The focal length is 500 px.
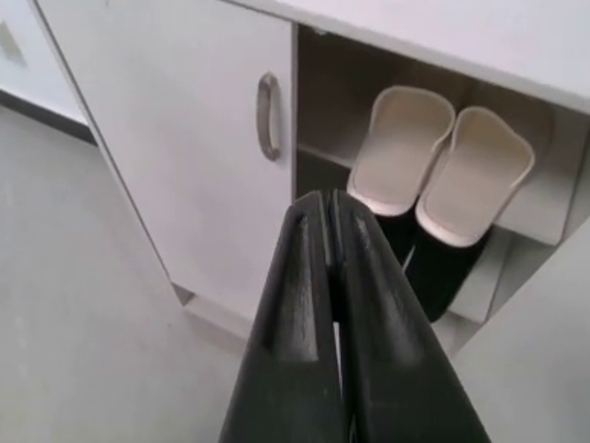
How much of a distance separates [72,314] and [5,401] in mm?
227

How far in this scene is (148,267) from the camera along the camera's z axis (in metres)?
1.191

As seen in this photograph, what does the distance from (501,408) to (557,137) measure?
34.1 cm

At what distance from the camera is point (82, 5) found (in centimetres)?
44.3

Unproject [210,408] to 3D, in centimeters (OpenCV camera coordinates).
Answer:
(-18.0, 39.9, 105.1)

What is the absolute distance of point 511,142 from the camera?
1.796ft

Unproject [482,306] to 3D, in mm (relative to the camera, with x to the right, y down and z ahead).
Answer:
(281, 127, 743)

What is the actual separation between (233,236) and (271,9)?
386 mm

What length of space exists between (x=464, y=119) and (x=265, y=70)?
0.848ft

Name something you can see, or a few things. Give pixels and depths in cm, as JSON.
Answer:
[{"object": "white slippers", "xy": [440, 154], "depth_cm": 57.2}]

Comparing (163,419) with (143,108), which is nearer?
(143,108)

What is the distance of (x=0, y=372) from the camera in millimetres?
1105

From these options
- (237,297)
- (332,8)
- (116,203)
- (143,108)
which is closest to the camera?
(332,8)

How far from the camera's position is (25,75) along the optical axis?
1253mm

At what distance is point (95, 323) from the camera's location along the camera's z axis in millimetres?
1139

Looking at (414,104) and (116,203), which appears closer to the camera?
(414,104)

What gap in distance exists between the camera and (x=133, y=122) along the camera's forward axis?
0.566 metres

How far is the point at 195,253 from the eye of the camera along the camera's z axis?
2.698 feet
